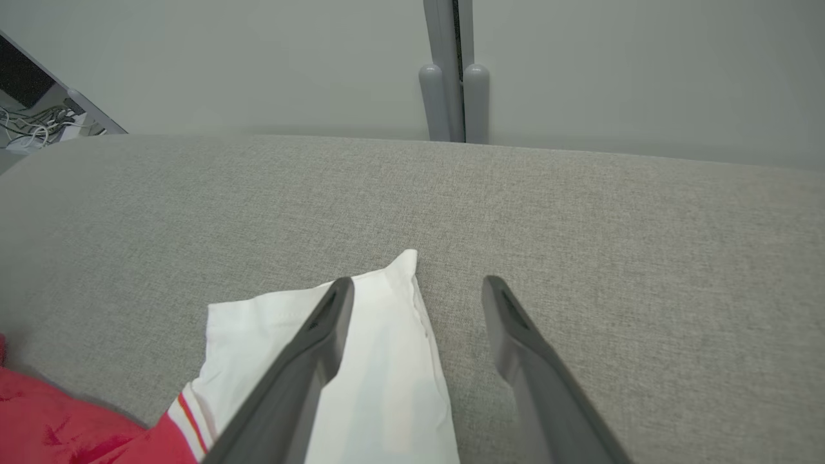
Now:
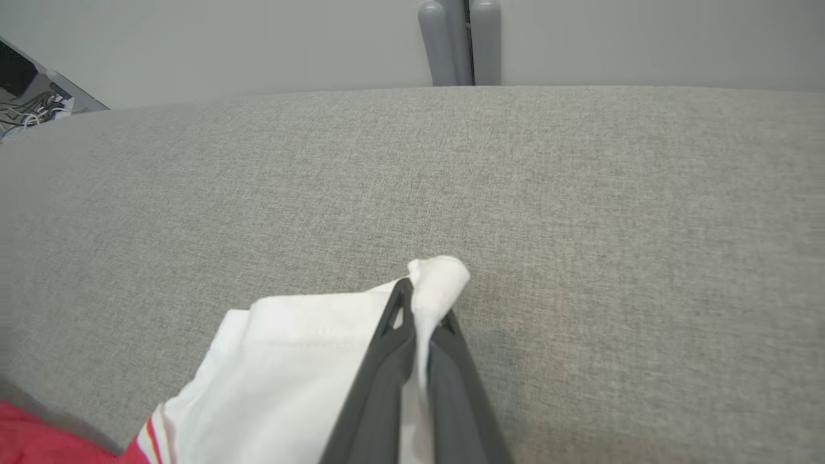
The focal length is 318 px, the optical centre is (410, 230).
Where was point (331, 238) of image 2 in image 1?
[339, 256]
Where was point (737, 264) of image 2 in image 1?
[645, 290]
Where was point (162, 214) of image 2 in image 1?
[193, 230]
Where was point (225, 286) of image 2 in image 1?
[249, 291]
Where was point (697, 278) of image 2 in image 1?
[615, 299]
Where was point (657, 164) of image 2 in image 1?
[593, 214]
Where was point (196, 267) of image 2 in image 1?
[223, 275]
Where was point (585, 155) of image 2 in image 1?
[540, 204]
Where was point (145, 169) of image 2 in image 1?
[176, 191]
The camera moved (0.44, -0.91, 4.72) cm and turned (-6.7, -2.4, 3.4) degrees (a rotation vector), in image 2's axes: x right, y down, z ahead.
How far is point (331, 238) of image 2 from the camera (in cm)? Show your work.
Same point in image 1: (339, 256)
Lens distortion: small
With the camera's turn undone = (339, 256) rotated by (6.7, 2.4, -3.4) degrees = (354, 222)
Disparity in x = 354 - 331 = 23 px
Pixels from centre = 354 - 410 = -56 px
Depth = (focal length * move right - pixels from centre * move ahead) / disparity = (318 * 0.44 - (-56) * 4.72) / 23 = (139.92 - (-264.32)) / 23 = 404.24 / 23 = 17.6 cm
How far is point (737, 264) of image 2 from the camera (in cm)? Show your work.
Same point in image 1: (645, 290)
Lens distortion: too large to triangulate
Estimated depth: about 13.3 cm
